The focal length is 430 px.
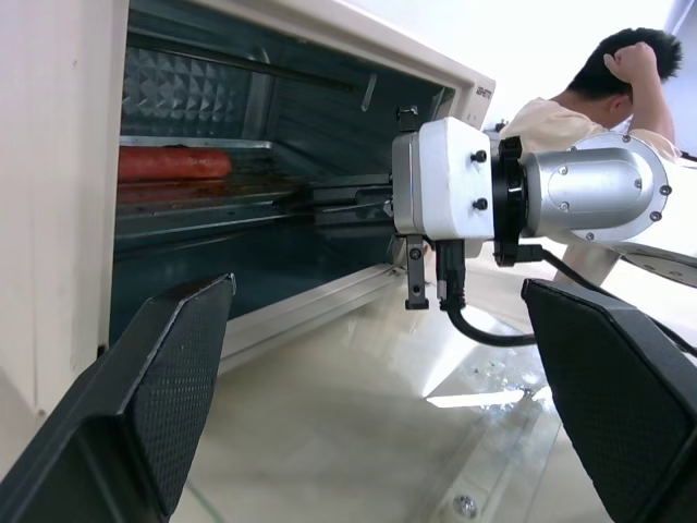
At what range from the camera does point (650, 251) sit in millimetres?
224

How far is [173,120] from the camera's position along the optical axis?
388mm

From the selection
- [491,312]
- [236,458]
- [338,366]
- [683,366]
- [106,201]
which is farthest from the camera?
[491,312]

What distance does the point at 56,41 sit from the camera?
0.118 m

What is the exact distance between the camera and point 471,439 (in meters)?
0.243

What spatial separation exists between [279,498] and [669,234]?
0.747 feet

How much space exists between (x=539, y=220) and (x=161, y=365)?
0.656 ft

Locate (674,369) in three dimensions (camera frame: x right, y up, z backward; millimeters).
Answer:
(48, -16, -63)

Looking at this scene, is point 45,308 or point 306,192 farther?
point 306,192

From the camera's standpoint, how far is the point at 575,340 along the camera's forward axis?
3.17 inches

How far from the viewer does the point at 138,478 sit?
0.061 metres

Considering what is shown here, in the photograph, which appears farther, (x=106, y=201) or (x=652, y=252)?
(x=652, y=252)

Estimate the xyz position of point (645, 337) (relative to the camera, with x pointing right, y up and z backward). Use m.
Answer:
(0.048, -0.012, -0.068)

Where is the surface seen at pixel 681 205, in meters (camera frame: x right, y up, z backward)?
(0.167, 0.029, -0.213)

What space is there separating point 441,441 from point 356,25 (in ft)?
0.715

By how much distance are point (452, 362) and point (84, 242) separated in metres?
0.244

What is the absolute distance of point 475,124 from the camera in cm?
35.9

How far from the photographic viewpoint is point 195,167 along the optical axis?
34.3 centimetres

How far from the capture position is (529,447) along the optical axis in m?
0.247

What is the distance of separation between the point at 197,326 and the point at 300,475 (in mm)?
146

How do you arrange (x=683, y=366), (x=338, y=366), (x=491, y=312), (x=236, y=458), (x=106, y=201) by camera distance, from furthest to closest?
(x=491, y=312)
(x=338, y=366)
(x=236, y=458)
(x=106, y=201)
(x=683, y=366)

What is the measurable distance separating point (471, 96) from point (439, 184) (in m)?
0.176

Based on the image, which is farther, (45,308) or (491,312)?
(491,312)
